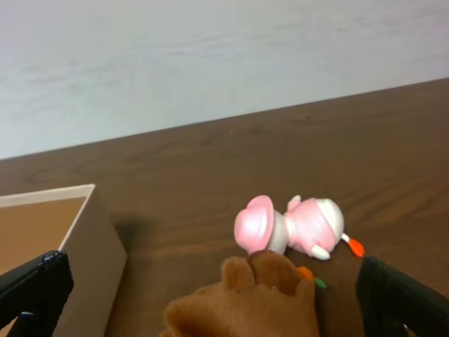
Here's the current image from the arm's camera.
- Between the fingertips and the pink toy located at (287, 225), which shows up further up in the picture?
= the pink toy located at (287, 225)
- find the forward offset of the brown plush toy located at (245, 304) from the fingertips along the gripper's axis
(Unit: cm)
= 6.1
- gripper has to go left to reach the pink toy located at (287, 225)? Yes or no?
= no
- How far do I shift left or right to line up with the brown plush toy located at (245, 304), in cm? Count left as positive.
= -2.1
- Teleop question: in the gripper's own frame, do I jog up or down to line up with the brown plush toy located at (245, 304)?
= down
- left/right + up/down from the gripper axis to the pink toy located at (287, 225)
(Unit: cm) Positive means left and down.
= [-7.5, 10.4]
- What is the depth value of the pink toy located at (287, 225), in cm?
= 29.8
